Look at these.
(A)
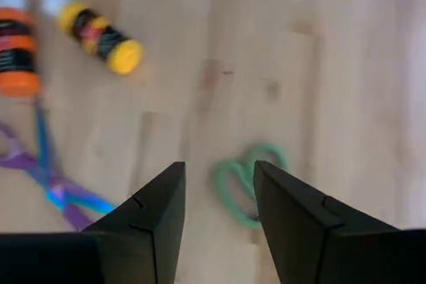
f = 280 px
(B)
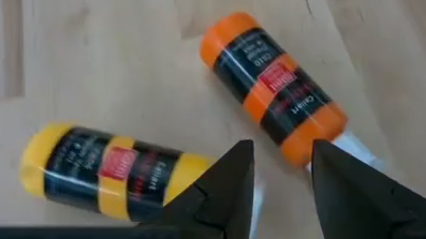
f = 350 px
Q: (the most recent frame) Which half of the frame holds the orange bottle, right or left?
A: Right
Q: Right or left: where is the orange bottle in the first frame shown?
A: Left
